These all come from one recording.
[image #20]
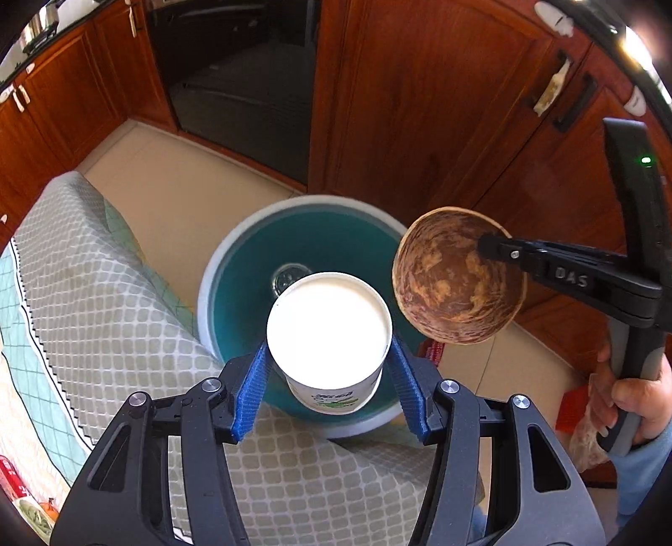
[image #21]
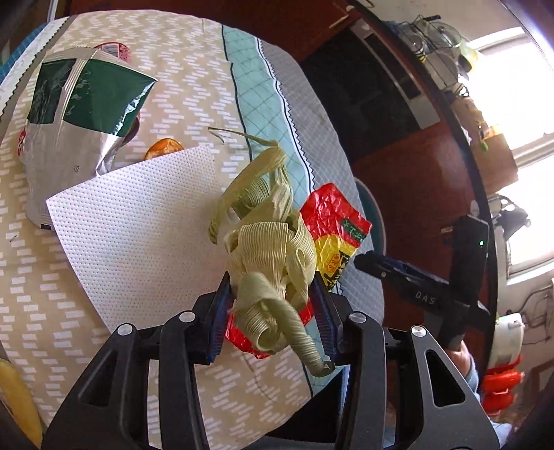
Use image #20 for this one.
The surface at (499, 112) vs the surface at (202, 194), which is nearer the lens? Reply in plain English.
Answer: In the comparison between the surface at (499, 112) and the surface at (202, 194), the closer to the camera is the surface at (499, 112).
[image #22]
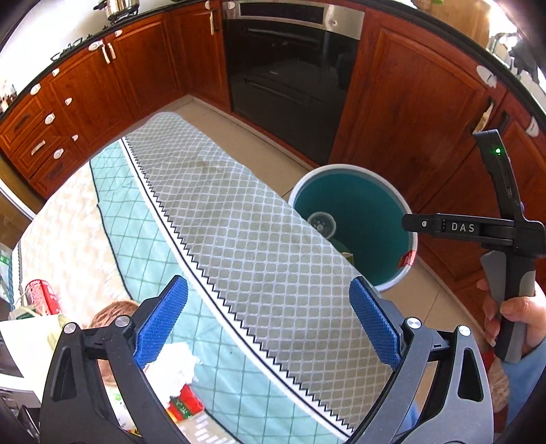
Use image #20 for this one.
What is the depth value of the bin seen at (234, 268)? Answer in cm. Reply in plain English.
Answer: From the lens, the bin seen at (234, 268) is about 25.4 cm away.
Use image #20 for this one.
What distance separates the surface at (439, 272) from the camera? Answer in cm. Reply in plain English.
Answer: Measured from the camera, the surface at (439, 272) is 19.5 cm away.
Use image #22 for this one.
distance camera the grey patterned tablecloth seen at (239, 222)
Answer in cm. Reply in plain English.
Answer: The distance from the camera to the grey patterned tablecloth seen at (239, 222) is 24.2 cm.
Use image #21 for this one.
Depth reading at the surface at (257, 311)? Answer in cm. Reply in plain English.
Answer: The surface at (257, 311) has a depth from the camera of 9.4 cm.
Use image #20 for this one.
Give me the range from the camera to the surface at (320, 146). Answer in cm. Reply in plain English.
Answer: The surface at (320, 146) has a depth from the camera of 51.3 cm.
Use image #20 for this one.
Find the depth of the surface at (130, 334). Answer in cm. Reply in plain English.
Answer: The z-distance from the camera to the surface at (130, 334) is 13.9 cm.
